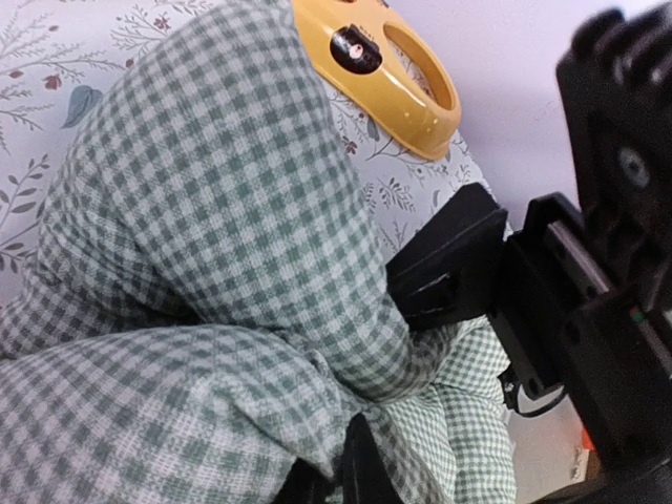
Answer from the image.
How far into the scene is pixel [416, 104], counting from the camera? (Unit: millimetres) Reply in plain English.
About 329 mm.

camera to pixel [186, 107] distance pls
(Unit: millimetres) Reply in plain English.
78 mm from the camera.

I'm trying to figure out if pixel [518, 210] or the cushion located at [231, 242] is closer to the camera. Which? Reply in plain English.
The cushion located at [231, 242] is closest.

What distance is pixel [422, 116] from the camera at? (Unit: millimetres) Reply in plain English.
Close to 336 mm.

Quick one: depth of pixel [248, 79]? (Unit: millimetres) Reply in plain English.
Its depth is about 80 mm.

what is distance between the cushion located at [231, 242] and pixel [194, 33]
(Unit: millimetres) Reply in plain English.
56 mm

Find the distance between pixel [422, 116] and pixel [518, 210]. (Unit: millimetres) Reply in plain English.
Close to 312 mm.

